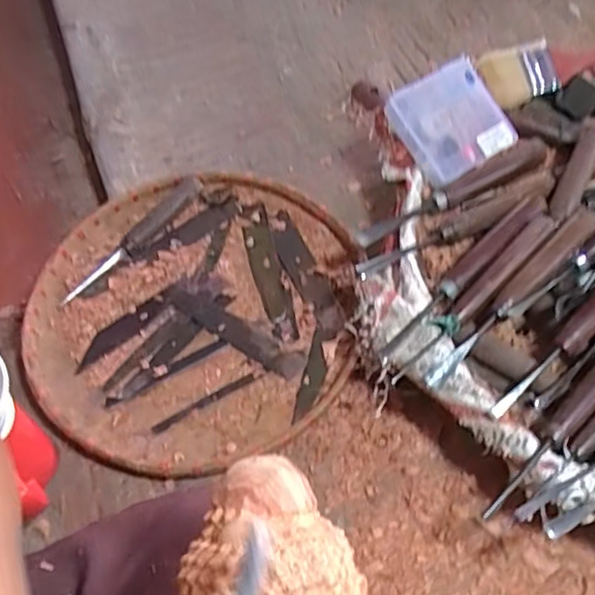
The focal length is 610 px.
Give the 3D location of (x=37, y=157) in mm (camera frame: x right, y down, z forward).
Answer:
(-323, -173, 790)

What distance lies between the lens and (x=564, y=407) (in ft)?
1.27

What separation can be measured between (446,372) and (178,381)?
22.9 centimetres

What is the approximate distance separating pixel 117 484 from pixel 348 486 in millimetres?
180

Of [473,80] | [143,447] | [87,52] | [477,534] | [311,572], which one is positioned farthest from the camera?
[87,52]

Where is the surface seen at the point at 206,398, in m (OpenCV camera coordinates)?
(-0.075, 0.084, 0.507)

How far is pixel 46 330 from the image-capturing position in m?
0.56

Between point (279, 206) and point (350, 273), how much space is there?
11.3cm

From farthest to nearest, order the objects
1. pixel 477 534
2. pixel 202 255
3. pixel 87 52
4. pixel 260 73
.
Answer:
pixel 87 52 > pixel 260 73 > pixel 202 255 > pixel 477 534

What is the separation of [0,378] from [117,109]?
445 mm

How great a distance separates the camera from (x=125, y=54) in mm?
830

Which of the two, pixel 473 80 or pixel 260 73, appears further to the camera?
pixel 260 73

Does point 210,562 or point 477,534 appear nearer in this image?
point 210,562

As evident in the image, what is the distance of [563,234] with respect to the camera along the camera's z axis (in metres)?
0.46

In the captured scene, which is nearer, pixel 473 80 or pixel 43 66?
pixel 473 80

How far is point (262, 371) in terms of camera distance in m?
0.52

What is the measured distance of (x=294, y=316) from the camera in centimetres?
54.2

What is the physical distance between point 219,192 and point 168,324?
15.7 cm

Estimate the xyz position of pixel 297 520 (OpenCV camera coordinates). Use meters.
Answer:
(0.000, 0.081, 0.221)

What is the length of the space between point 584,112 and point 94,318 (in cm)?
47.6

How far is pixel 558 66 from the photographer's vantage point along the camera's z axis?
561 millimetres

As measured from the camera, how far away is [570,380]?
411 millimetres

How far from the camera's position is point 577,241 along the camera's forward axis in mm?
454
